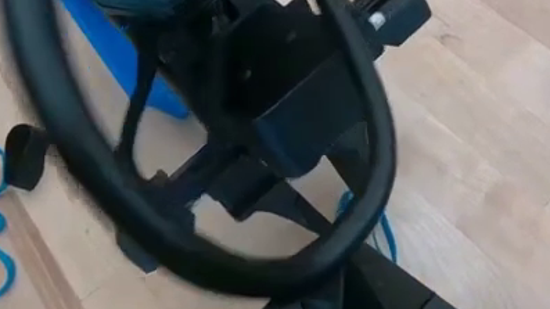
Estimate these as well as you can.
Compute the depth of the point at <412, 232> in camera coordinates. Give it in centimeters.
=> About 29.2 centimeters.
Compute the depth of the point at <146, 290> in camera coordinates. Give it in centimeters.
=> About 32.4 centimeters.
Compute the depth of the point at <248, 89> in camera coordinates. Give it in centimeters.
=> About 15.2 centimeters.
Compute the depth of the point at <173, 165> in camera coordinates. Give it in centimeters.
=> About 35.5 centimeters.
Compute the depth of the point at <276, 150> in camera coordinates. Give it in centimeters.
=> About 14.4 centimeters.
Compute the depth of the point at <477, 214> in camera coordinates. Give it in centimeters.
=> About 28.6 centimeters.
